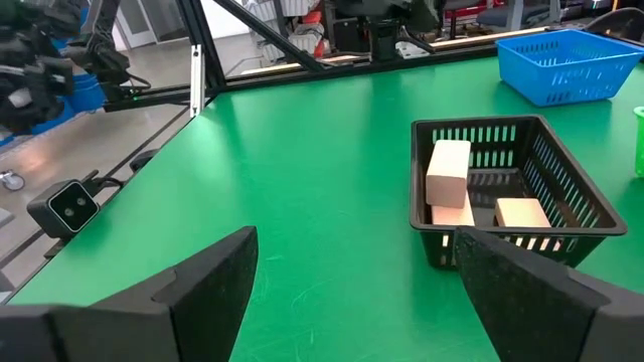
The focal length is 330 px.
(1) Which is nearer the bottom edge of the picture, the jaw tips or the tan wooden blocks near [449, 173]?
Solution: the jaw tips
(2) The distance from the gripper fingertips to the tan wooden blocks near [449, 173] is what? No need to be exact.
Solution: 151mm
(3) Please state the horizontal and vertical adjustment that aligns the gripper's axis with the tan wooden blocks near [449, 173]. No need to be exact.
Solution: right by 80mm / down by 21mm
